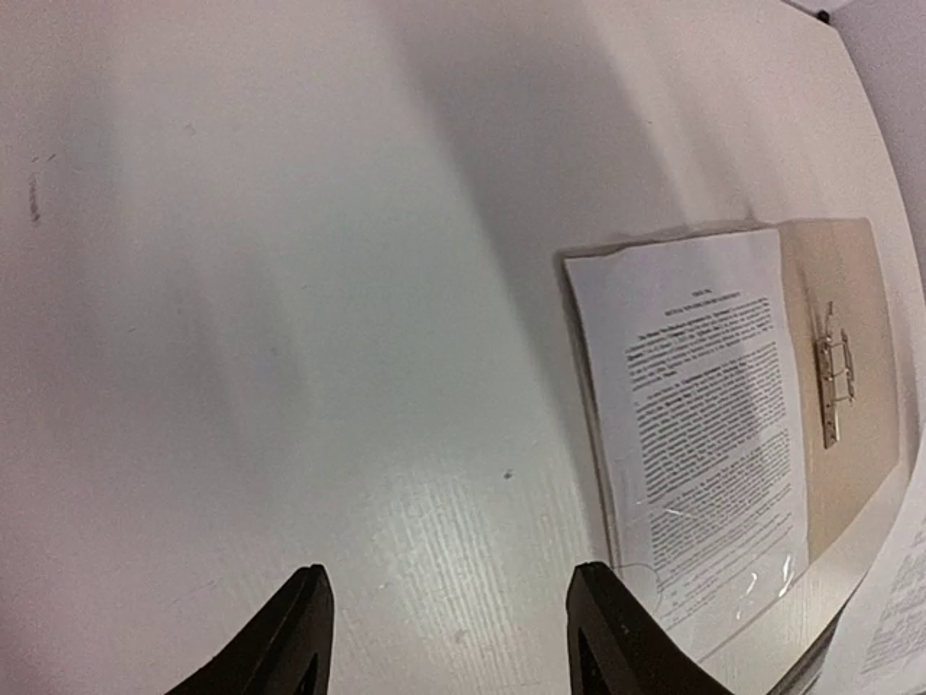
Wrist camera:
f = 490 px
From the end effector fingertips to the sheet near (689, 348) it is 25 cm.
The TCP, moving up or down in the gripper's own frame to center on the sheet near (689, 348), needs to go 4 cm down.
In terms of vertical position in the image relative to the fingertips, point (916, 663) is further down.
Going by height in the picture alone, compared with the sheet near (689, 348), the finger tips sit lower.
